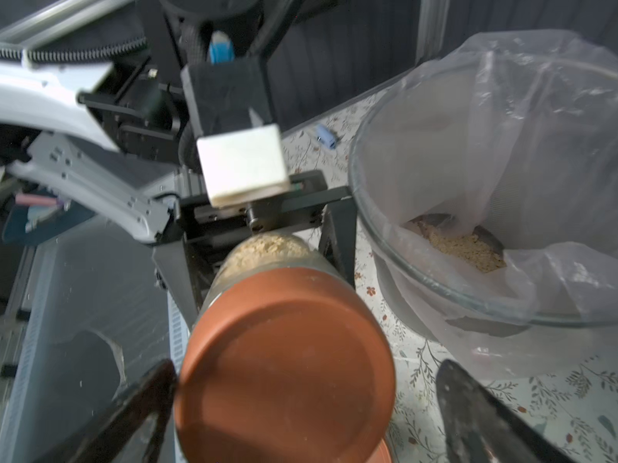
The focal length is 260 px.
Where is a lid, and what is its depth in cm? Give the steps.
Location: (286, 391)
Edges: (182, 365), (393, 365)
Size in pixels = 393 - 182 = 211 px
Real size ≈ 7.2 cm
Depth = focal length · real size / size in pixels = 260 · 7.2 / 211 = 8.9 cm
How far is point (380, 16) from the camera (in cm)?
64.8
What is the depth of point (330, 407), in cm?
9.5
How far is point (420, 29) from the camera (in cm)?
70.6
